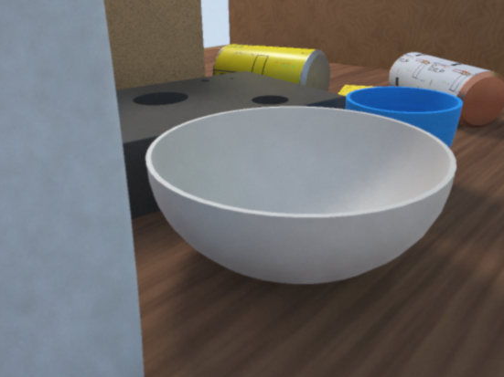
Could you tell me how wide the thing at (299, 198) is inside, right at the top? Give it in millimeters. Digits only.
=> 136
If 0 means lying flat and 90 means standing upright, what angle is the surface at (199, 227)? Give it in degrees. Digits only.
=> 80
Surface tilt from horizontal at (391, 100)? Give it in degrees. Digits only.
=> 87
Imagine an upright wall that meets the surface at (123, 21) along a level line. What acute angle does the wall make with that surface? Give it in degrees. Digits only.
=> 0
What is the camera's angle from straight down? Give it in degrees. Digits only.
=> 64
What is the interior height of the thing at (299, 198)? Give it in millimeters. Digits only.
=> 56
